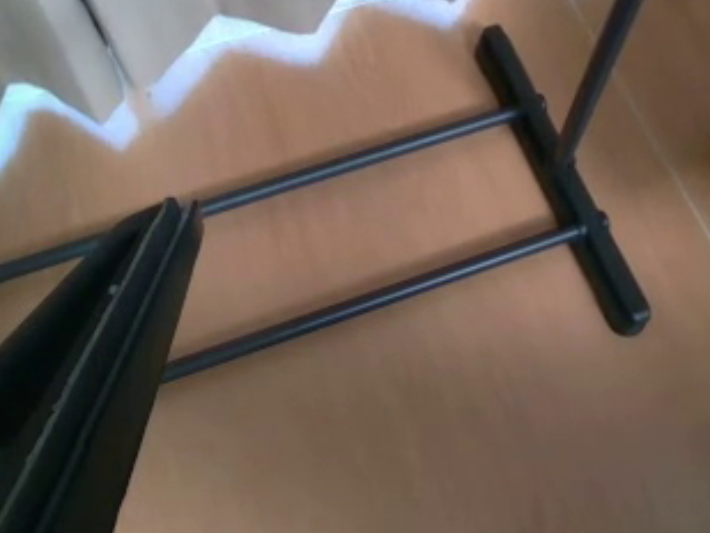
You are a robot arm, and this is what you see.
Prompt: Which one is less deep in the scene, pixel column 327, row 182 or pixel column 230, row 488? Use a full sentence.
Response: Between pixel column 230, row 488 and pixel column 327, row 182, the nearer to the camera turns out to be pixel column 230, row 488.

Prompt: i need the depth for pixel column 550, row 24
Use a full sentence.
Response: In this image, the depth of pixel column 550, row 24 is roughly 0.957 meters.

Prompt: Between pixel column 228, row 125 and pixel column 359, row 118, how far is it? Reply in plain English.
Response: Straight-line distance, pixel column 359, row 118 to pixel column 228, row 125: 0.157 meters.

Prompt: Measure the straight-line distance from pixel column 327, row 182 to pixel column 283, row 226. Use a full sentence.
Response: The vector from pixel column 327, row 182 to pixel column 283, row 226 has a length of 0.074 meters.

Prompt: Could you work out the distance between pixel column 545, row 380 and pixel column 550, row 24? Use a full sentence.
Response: Taking depth into account, pixel column 545, row 380 and pixel column 550, row 24 are 0.477 meters apart.

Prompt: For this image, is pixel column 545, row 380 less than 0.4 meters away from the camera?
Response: Nope

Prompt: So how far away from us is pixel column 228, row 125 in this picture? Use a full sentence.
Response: Looking through the camera, pixel column 228, row 125 is about 0.912 meters away.

